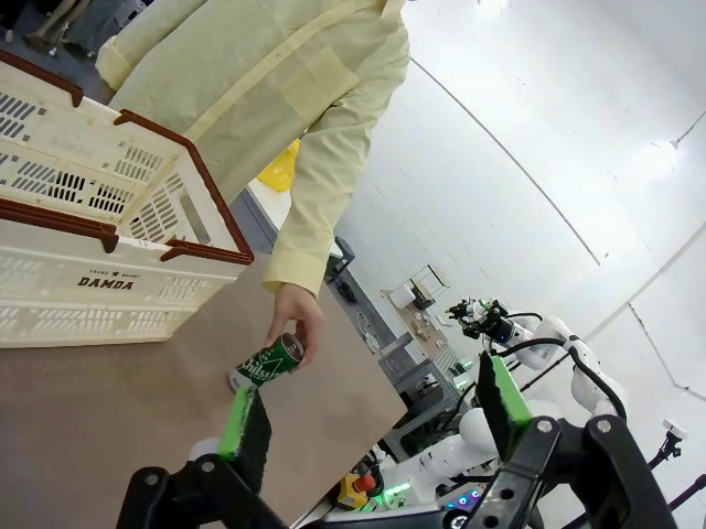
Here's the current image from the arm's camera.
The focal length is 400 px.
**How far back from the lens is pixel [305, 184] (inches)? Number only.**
29.3

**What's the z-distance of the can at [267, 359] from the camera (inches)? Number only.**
24.0

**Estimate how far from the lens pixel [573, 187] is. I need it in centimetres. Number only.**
368.3

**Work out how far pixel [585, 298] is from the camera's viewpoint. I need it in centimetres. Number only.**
370.1

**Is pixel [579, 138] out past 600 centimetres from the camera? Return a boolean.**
false

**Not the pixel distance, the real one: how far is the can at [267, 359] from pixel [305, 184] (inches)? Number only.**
13.2

